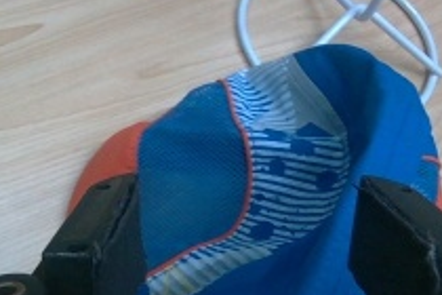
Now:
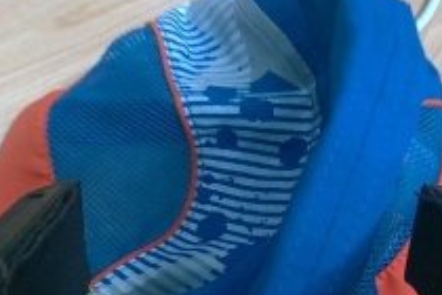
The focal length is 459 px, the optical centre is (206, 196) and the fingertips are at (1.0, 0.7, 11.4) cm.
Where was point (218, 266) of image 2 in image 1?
[270, 254]
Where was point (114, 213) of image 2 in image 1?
[186, 217]
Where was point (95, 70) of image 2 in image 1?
[177, 109]
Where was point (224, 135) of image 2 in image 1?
[275, 164]
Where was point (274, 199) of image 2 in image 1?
[312, 212]
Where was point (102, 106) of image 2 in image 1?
[184, 134]
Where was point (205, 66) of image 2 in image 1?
[260, 115]
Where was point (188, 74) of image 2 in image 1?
[248, 119]
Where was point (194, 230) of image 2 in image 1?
[248, 233]
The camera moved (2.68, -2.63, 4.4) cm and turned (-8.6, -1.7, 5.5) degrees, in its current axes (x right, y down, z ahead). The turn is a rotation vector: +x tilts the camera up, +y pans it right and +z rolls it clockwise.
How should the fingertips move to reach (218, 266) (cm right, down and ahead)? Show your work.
Match in image 1: (270, 254)
Lens distortion: small
Without the rotation = (270, 254) rotated by (8.6, 1.7, -5.5) degrees = (285, 178)
Parallax in y = 178 - 266 = -88 px
Pixels from centre = 178 - 196 = -18 px
Depth = (focal length * move down - pixels from centre * move ahead) / parallax = (459 * (-2.63) - (-18) * 4.4) / (-88) = (-1207.17 - (-79.2)) / (-88) = -1127.97 / (-88) = 12.8 cm
Right of the camera = (x - centre x) * depth / focal length = (218 - 206) * 12.8 / 459 = 0.3 cm
Down from the camera = (y - centre y) * depth / focal length = (266 - 196) * 12.8 / 459 = 2.0 cm
Offset = (right, down, depth) - fingertips = (0.3, 2.0, 12.8) - (1.0, 0.7, 11.4) = (-0.7, 1.3, 1.4) cm
If I closed now, would that point be between the fingertips? maybe
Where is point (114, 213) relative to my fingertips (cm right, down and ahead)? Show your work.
Match in image 1: (186, 217)
Lens distortion: small
Without the rotation = (186, 217) rotated by (8.6, 1.7, -5.5) degrees = (198, 149)
Parallax in x = 198 - 114 = 84 px
Pixels from centre = 198 - 206 = -8 px
Depth = (focal length * move right - pixels from centre * move ahead) / parallax = (459 * 2.68 - (-8) * 4.4) / 84 = (1230.12 - (-35.2)) / 84 = 1265.32 / 84 = 15.1 cm
Right of the camera = (x - centre x) * depth / focal length = (114 - 206) * 15.1 / 459 = -3.0 cm
Down from the camera = (y - centre y) * depth / focal length = (213 - 196) * 15.1 / 459 = 0.6 cm
Offset = (right, down, depth) - fingertips = (-3.0, 0.6, 15.1) - (1.0, 0.7, 11.4) = (-4.0, -0.1, 3.7) cm
If I closed now, would that point be between the fingertips? no
